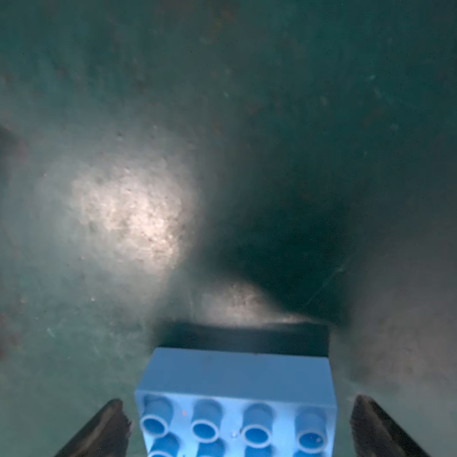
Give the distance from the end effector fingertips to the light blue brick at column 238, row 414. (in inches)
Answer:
0.4
